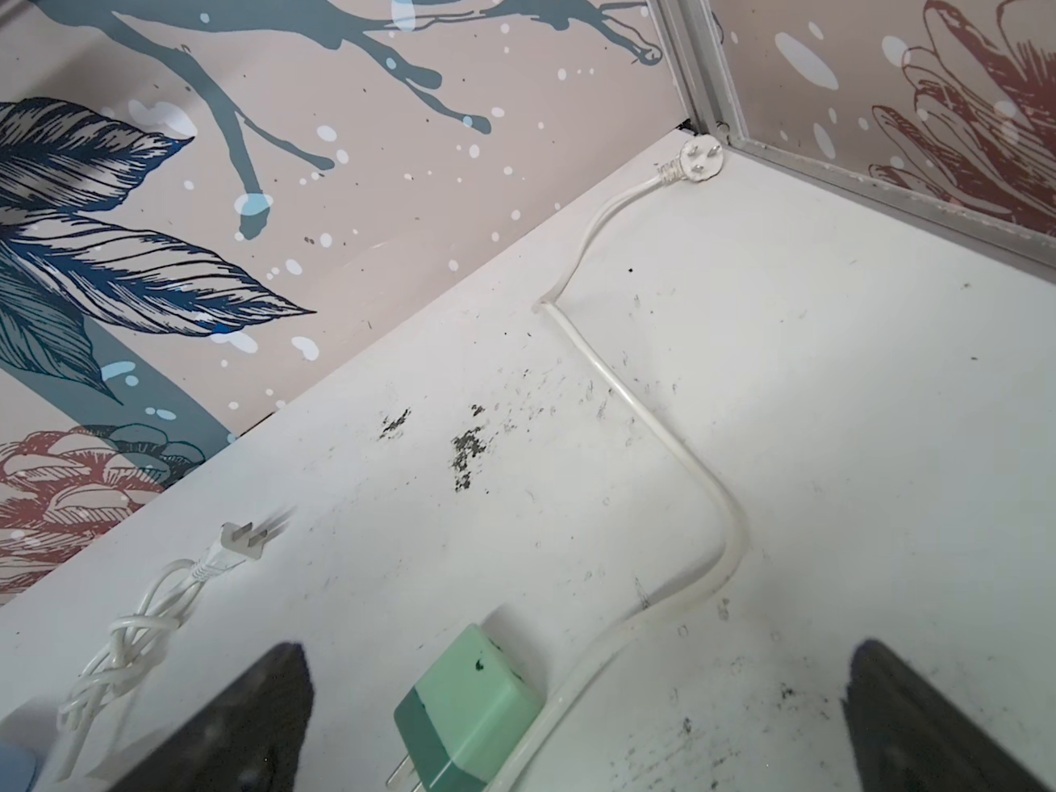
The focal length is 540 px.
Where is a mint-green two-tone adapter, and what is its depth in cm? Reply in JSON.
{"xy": [469, 718], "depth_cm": 20.3}
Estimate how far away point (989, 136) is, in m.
0.297
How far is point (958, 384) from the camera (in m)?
0.226
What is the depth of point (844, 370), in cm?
25.7
